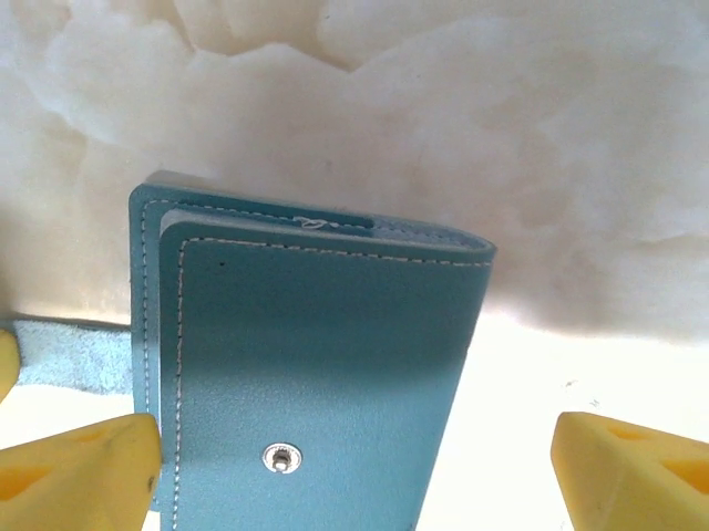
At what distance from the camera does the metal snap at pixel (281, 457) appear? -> approx. 0.095 metres
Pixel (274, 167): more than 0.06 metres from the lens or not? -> yes
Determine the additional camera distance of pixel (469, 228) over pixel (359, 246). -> approx. 0.027 metres
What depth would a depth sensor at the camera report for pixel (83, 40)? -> approx. 0.094 metres
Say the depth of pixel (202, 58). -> approx. 0.094 metres
